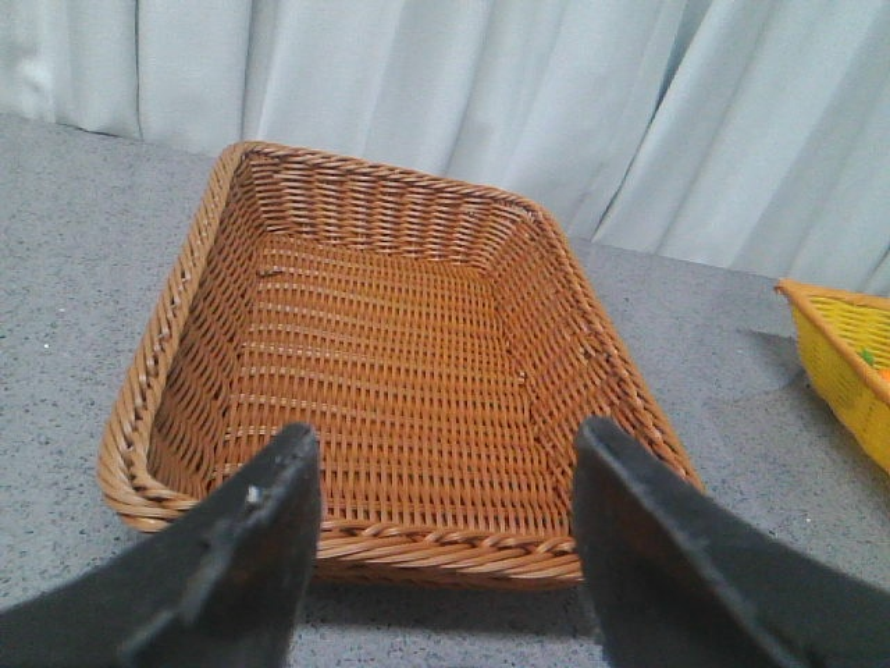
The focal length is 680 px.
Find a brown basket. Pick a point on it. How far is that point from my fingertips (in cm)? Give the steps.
Where the fingertips would meet: at (443, 501), depth ~ 11.6 cm
Brown basket: at (406, 312), depth ~ 45.2 cm
Ahead = object depth - fingertip depth = 45.2 - 11.6 = 33.6 cm
Right of the fingertips ~ -2.5 cm
Down from the fingertips ~ -2.9 cm
Total distance = sqrt(ahead**2 + right**2 + down**2) = sqrt(33.6**2 + (-2.5)**2 + (-2.9)**2) = 33.8 cm
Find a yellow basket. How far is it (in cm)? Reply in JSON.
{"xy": [854, 388], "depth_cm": 47.1}
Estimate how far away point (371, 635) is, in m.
0.273
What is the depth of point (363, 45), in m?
0.538
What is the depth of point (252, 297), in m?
0.412
